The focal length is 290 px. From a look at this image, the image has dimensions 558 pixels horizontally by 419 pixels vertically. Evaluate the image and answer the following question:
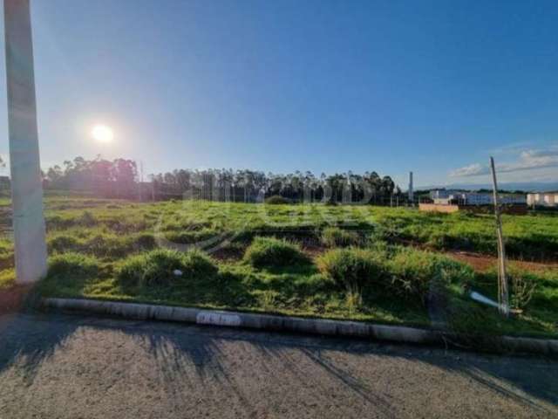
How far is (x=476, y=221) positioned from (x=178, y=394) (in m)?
12.8

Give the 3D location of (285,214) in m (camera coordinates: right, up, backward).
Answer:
(0.29, -0.21, -12.70)

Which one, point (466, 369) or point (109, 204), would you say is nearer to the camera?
point (466, 369)

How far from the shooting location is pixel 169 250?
446 centimetres

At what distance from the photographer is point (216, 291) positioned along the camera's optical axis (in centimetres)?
358

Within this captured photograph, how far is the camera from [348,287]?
11.3 feet

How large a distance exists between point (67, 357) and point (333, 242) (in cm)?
473

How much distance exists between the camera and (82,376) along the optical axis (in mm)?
2074

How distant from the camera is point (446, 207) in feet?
79.7

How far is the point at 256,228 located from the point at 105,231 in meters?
3.77

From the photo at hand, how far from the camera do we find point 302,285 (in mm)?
3656

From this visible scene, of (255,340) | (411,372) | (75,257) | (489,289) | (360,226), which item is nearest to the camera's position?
(411,372)

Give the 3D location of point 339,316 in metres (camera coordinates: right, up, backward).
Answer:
(0.61, -1.07, -2.91)

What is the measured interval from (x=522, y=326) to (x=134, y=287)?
426 centimetres

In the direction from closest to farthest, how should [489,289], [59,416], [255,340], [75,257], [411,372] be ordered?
[59,416] < [411,372] < [255,340] < [489,289] < [75,257]

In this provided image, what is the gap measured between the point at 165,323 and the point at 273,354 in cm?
127

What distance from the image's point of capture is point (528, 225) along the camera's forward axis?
10.2m

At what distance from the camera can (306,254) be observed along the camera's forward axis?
17.4ft

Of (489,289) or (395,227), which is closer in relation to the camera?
(489,289)

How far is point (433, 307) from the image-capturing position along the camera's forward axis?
10.1 ft

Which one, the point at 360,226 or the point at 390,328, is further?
the point at 360,226

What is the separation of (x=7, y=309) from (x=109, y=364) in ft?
6.62

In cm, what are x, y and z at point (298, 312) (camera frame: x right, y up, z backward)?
(20, -107, -302)
